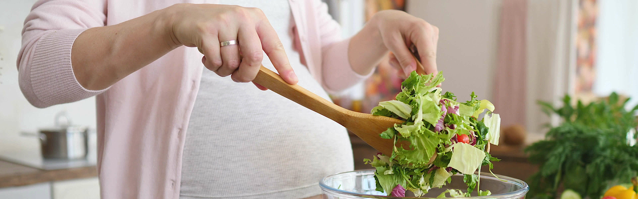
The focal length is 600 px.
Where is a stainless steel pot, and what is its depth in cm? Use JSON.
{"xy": [63, 140], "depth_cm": 242.9}
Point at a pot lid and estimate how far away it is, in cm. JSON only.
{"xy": [63, 125], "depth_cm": 251.4}
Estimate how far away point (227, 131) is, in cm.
99.1
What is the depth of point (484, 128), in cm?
88.1
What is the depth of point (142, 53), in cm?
84.2
